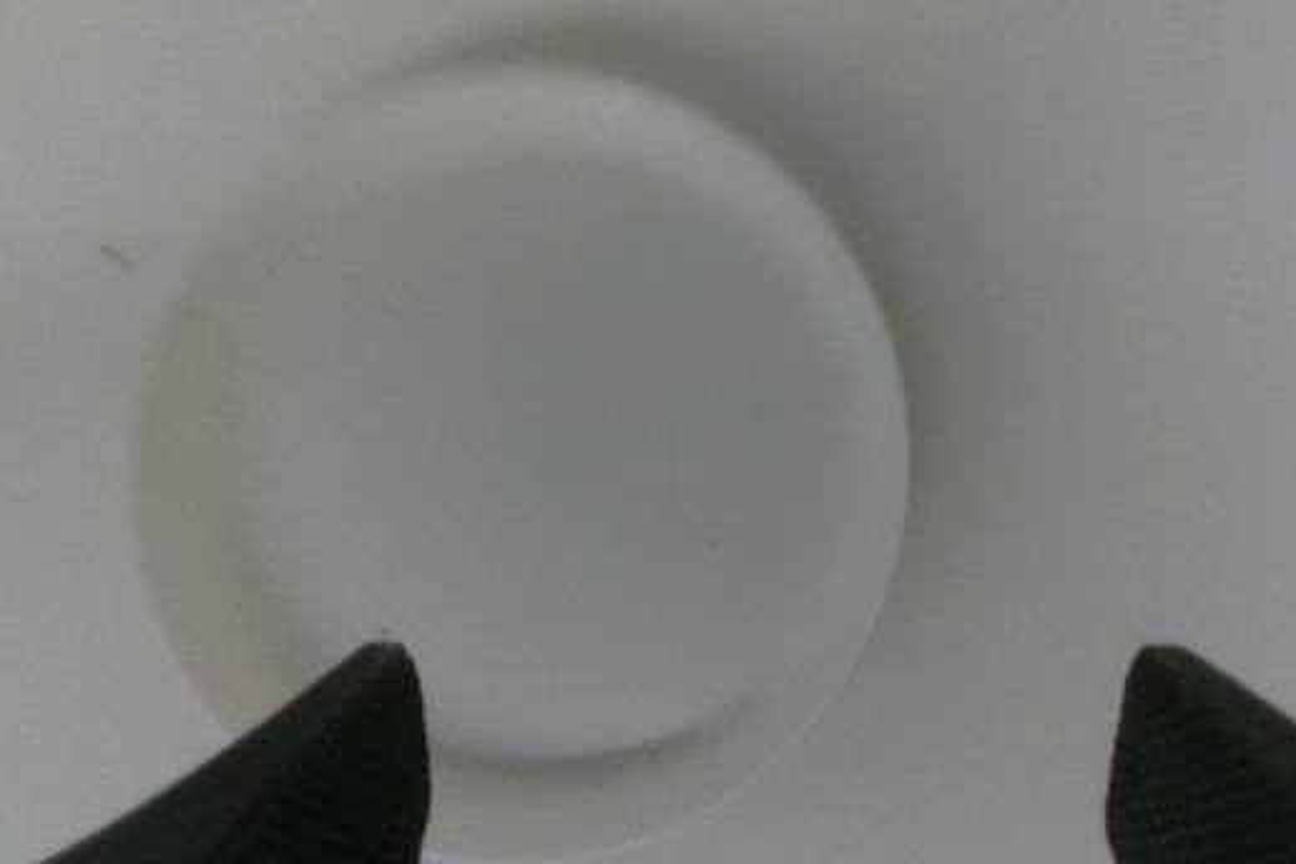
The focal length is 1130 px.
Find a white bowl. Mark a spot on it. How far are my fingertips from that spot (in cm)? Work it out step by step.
Where the fingertips would meet: pixel (766, 733), depth ≈ 11.9 cm
White bowl: pixel (528, 433), depth ≈ 27.8 cm
Forward = object depth - fingertip depth = 27.8 - 11.9 = 15.9 cm
Right of the fingertips ≈ -4.9 cm
Down from the fingertips ≈ -3.1 cm
Total distance = √(forward² + right² + down²) = √(15.9² + (-4.9)² + (-3.1)²) = 16.9 cm
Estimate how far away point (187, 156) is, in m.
0.286
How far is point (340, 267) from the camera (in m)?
0.280
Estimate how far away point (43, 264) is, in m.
0.288
